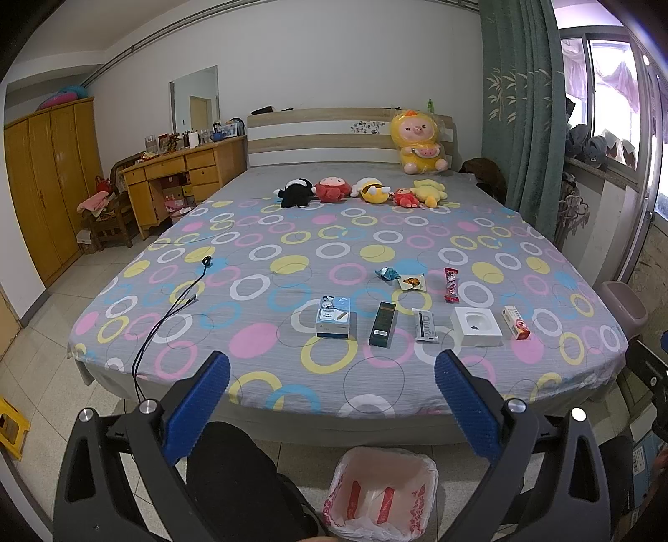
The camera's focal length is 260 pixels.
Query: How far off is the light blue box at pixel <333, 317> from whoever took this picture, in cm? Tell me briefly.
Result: I'd estimate 48.8 cm.
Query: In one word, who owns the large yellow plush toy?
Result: Unknown
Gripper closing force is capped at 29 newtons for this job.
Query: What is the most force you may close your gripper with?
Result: I may close my gripper with at most 29 newtons.
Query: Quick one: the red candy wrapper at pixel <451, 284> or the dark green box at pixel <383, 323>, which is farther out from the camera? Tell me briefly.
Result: The red candy wrapper is further away.
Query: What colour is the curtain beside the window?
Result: Grey-green
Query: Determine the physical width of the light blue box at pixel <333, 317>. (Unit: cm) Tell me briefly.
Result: Roughly 6.5 cm.
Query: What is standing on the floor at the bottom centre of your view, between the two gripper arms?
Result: It is a small waste bin lined with a plastic bag that has red markings.
